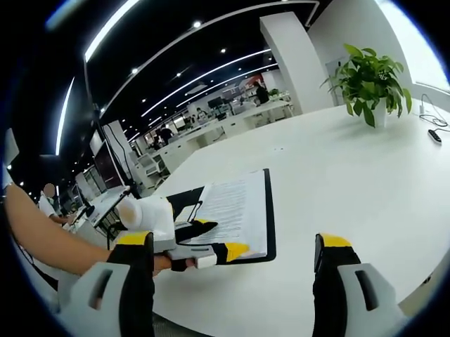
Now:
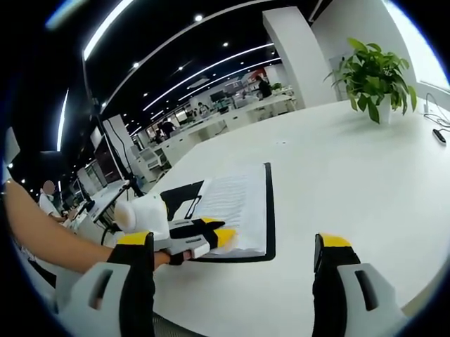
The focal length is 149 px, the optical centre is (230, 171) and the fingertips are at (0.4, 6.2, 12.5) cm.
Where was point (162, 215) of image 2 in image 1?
[167, 216]
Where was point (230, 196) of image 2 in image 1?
[231, 201]
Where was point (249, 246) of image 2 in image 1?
[251, 248]
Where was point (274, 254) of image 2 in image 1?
[275, 255]
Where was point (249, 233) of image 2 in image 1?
[251, 235]
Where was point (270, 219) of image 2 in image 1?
[270, 222]
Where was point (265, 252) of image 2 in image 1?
[266, 253]
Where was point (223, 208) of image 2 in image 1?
[224, 213]
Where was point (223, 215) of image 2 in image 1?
[224, 218]
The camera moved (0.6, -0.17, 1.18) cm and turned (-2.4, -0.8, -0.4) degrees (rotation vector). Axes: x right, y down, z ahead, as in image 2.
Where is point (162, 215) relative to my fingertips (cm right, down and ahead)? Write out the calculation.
Same point in image 1: (167, 216)
Lens distortion: too large to triangulate
Depth by eye ≈ 17.3 cm
Right of the camera ≈ -9.0 cm
Down from the camera ≈ 5.8 cm
From the fingertips = (right, down, depth) − fingertips = (-9.0, 5.8, 17.3) − (0.4, 6.2, 12.5) = (-9.4, -0.4, 4.8) cm
Between the fingers? no
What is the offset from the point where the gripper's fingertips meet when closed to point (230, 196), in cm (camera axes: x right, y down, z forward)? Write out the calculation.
Same point in image 1: (231, 201)
Lens distortion: small
With the camera's turn undone = (231, 201) rotated by (2.4, 0.8, 0.4) degrees = (233, 195)
Shift in x = 233 − 230 = 3 px, too small to triangulate
Depth by eye ≈ 37.7 cm
Right of the camera = (x − centre x) × depth ÷ focal length = (230 − 230) × 37.7 ÷ 149 = 0.0 cm
Down from the camera = (y − centre y) × depth ÷ focal length = (196 − 171) × 37.7 ÷ 149 = 6.3 cm
From the fingertips = (right, down, depth) − fingertips = (0.0, 6.3, 37.7) − (0.4, 6.2, 12.5) = (-0.4, 0.1, 25.2) cm
Between the fingers? no
